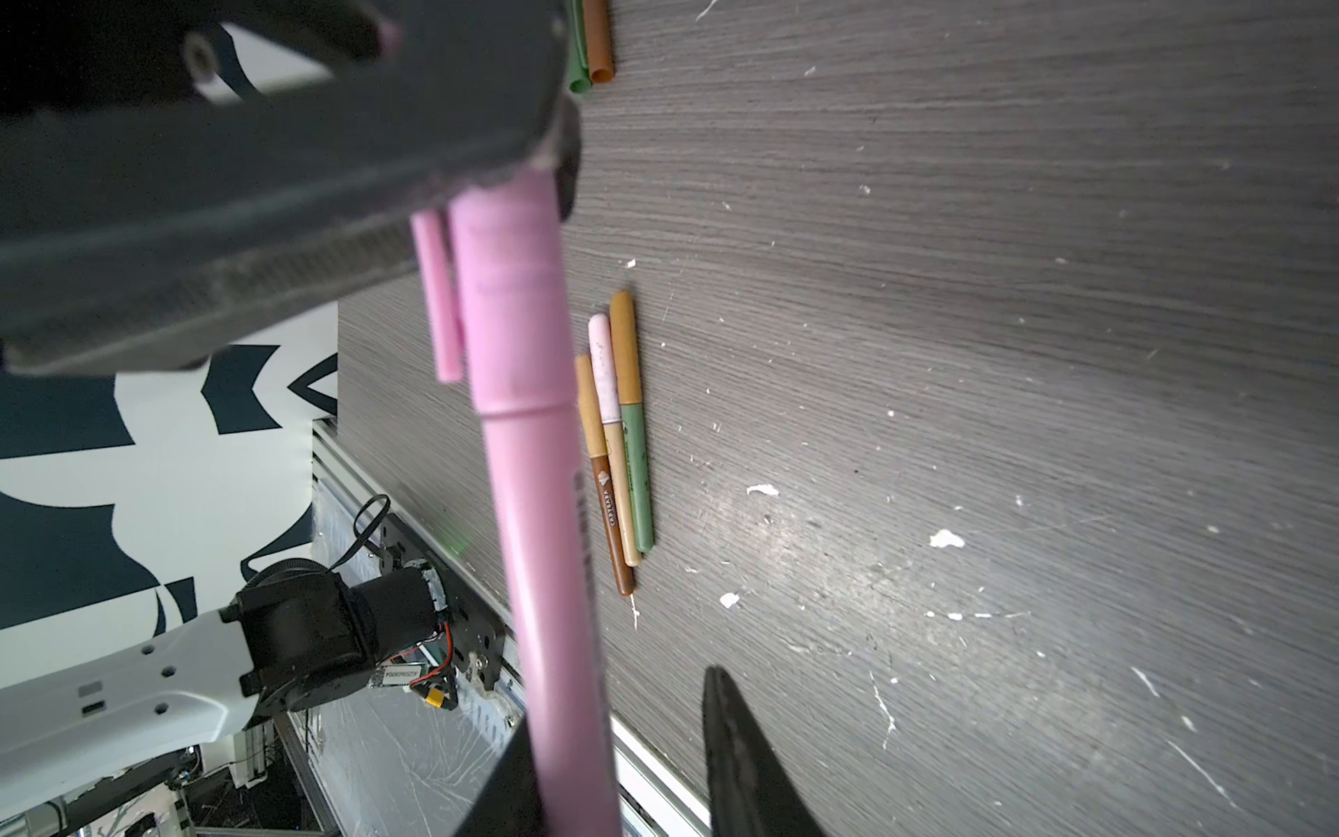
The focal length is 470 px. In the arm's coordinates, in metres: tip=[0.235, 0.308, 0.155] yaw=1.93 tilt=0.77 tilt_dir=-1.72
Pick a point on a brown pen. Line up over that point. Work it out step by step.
Brown pen: pixel (625, 585)
Where the gripper would land: (862, 518)
Offset right in the picture ≈ -0.129 m
Offset up in the picture ≈ -0.064 m
Picture right, in the arm's axes = (cos(yaw), sin(yaw)) = (cos(1.93), sin(1.93)) = (-0.352, 0.936)
Picture up, in the arm's axes = (-sin(yaw), cos(yaw)) = (-0.936, -0.352)
Move = offset right × picture right + offset up × picture up = -0.129 × (-0.352, 0.936) + (-0.064) × (-0.936, -0.352) = (0.105, -0.098) m
Goal = tip + move = (0.235, 0.308) + (0.105, -0.098) = (0.340, 0.210) m
Length of the move = √(0.105² + (-0.098)²) = 0.144 m
Lined up before the move (within 0.02 m)? 0.144 ≥ 0.02, so no
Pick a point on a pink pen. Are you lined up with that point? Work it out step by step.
Pink pen: pixel (513, 318)
Where the gripper would land: (862, 518)
Offset right in the picture ≈ 0.011 m, ignoring height (the point only appears left of the landing spot because of the viewpoint)
Offset up in the picture ≈ 0.065 m
Picture right, in the arm's axes = (cos(yaw), sin(yaw)) = (cos(1.93), sin(1.93)) = (-0.352, 0.936)
Picture up, in the arm's axes = (-sin(yaw), cos(yaw)) = (-0.936, -0.352)
Move = offset right × picture right + offset up × picture up = 0.011 × (-0.352, 0.936) + 0.065 × (-0.936, -0.352) = (-0.065, -0.013) m
Goal = tip + move = (0.235, 0.308) + (-0.065, -0.013) = (0.170, 0.295) m
Length of the move = √((-0.065)² + (-0.013)²) = 0.066 m
Lined up (within 0.02 m)? 0.066 ≥ 0.02, so no
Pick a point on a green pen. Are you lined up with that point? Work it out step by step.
Green pen: pixel (621, 309)
Where the gripper would land: (862, 518)
Offset right in the picture ≈ -0.125 m
Offset up in the picture ≈ 0.088 m
Picture right, in the arm's axes = (cos(yaw), sin(yaw)) = (cos(1.93), sin(1.93)) = (-0.352, 0.936)
Picture up, in the arm's axes = (-sin(yaw), cos(yaw)) = (-0.936, -0.352)
Move = offset right × picture right + offset up × picture up = -0.125 × (-0.352, 0.936) + 0.088 × (-0.936, -0.352) = (-0.038, -0.148) m
Goal = tip + move = (0.235, 0.308) + (-0.038, -0.148) = (0.197, 0.160) m
Length of the move = √((-0.038)² + (-0.148)²) = 0.153 m
Lined up (within 0.02 m)? 0.153 ≥ 0.02, so no
